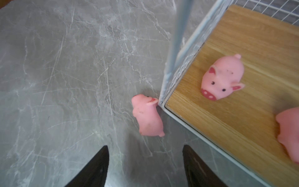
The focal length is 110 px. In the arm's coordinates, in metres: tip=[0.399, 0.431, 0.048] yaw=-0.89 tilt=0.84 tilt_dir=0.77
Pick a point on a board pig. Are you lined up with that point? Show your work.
Board pig: pixel (223, 77)
Where the gripper would land if it went straight down: (147, 146)
Error right in the image: about 0.077 m
Error up in the image: about 0.060 m
Image right, in the arm's axes = (cos(yaw), sin(yaw)) = (cos(-0.89), sin(-0.89)) = (0.629, -0.777)
Image up, in the arm's axes = (-sin(yaw), cos(yaw)) = (0.777, 0.629)
Move = error right * image right + error up * image up = 0.077 * (0.629, -0.777) + 0.060 * (0.777, 0.629) = (0.095, -0.022) m
New position = tip + move = (0.399, 0.431) + (0.095, -0.022) = (0.494, 0.409) m
Distance to move = sqrt(0.095^2 + (-0.022)^2) = 0.098 m
Lined up (within 0.02 m)? 0.098 >= 0.02, so no
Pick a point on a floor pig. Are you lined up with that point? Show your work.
Floor pig: pixel (148, 116)
Where the gripper would land if it went straight down: (147, 146)
Error right in the image: about 0.003 m
Error up in the image: about 0.028 m
Image right, in the arm's axes = (cos(yaw), sin(yaw)) = (cos(-0.89), sin(-0.89)) = (0.629, -0.777)
Image up, in the arm's axes = (-sin(yaw), cos(yaw)) = (0.777, 0.629)
Move = error right * image right + error up * image up = 0.003 * (0.629, -0.777) + 0.028 * (0.777, 0.629) = (0.024, 0.015) m
New position = tip + move = (0.399, 0.431) + (0.024, 0.015) = (0.423, 0.446) m
Distance to move = sqrt(0.024^2 + 0.015^2) = 0.028 m
Lined up (within 0.02 m)? 0.028 >= 0.02, so no
